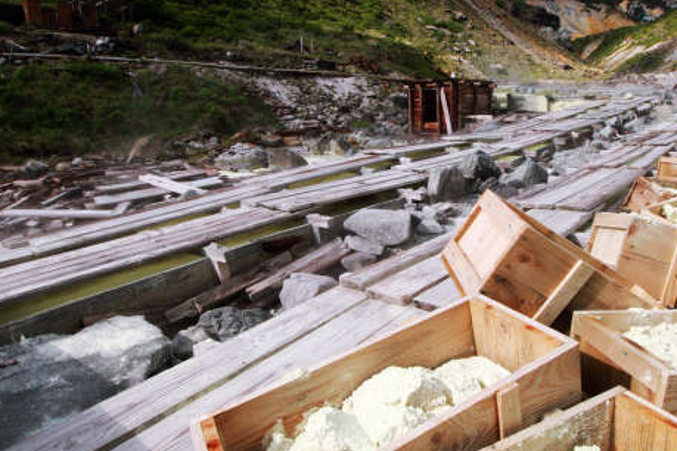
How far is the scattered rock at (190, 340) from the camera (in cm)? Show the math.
Opposite edges: (173, 353), (209, 335)
Physical size ≈ 33.5 cm
Size in pixels = √((209 - 173)² + (353 - 335)²) = 40 px
Focal length ≈ 470 px
Distance = focal length · physical size / size in pixels = 470 · 33.5 / 40 = 393.6 cm
